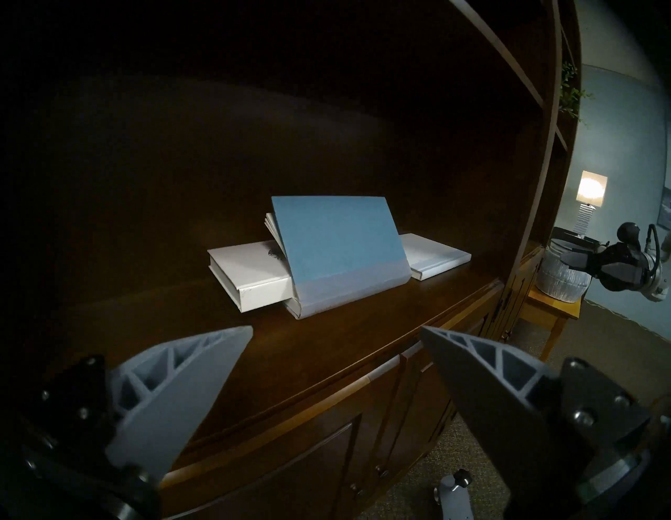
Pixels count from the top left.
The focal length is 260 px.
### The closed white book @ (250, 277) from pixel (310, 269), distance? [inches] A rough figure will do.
~3 in.

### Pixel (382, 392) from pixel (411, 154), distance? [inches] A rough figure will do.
~23 in.

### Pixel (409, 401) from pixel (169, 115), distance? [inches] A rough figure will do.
~22 in.

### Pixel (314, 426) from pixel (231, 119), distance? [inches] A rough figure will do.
~17 in.

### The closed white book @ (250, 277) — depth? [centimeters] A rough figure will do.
~34 cm.

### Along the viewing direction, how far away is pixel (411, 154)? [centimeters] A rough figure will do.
~65 cm.

